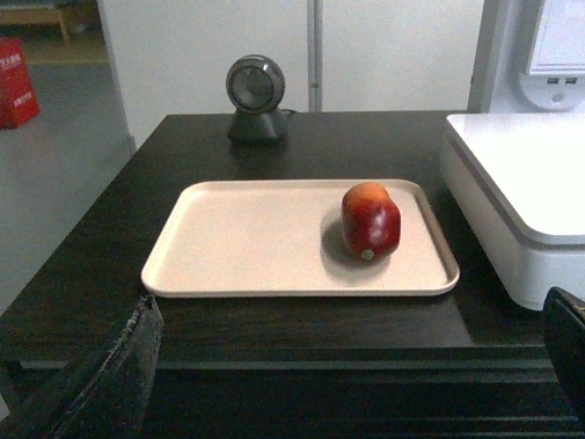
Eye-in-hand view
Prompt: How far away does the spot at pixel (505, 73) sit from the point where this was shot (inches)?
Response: Approximately 24.4 in

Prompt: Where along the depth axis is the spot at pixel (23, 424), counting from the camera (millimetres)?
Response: Approximately 69 mm

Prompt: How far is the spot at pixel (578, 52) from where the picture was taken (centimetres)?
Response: Approximately 57.1 cm

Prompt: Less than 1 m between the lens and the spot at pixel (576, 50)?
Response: Yes

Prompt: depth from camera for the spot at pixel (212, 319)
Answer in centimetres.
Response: Approximately 40.9 cm

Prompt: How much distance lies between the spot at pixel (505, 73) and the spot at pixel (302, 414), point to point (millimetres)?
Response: Approximately 514 mm

